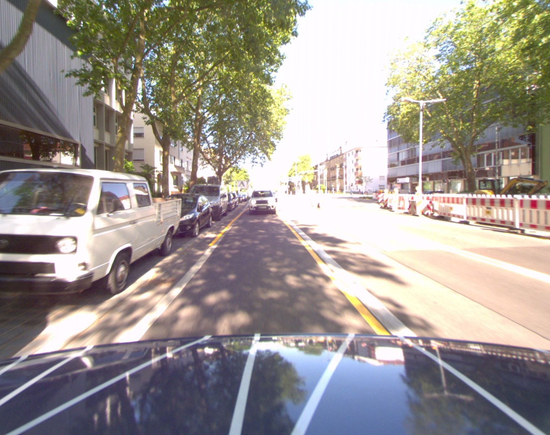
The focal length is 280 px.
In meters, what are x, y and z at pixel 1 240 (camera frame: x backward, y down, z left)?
(-3.01, 0.26, 3.15)

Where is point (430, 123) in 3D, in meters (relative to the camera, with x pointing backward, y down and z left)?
(-32.60, -10.90, -17.66)

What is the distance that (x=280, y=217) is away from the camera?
55.5 ft

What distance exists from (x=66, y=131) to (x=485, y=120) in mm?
34658

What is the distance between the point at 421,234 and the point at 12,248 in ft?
33.5

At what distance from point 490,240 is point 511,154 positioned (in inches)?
1364

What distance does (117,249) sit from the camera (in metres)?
4.08

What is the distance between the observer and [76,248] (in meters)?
3.20

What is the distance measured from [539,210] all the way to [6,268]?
11.6 metres

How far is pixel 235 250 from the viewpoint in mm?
8004

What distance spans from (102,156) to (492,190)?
112 feet

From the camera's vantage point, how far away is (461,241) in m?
8.50

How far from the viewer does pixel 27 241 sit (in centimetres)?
305

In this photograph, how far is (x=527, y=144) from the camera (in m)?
32.3

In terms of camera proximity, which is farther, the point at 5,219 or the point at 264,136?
the point at 264,136

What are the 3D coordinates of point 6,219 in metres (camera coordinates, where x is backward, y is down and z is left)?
(-3.25, 0.03, 3.34)

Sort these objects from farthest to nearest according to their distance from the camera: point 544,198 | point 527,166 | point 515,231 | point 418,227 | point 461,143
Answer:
1. point 527,166
2. point 461,143
3. point 544,198
4. point 418,227
5. point 515,231

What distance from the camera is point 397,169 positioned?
6121 centimetres

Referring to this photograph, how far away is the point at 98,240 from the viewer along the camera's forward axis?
11.6 ft

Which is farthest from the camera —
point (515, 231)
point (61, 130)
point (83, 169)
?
point (83, 169)

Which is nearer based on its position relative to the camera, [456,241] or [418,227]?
[456,241]

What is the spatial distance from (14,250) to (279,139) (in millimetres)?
32606

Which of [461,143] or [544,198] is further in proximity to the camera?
[461,143]
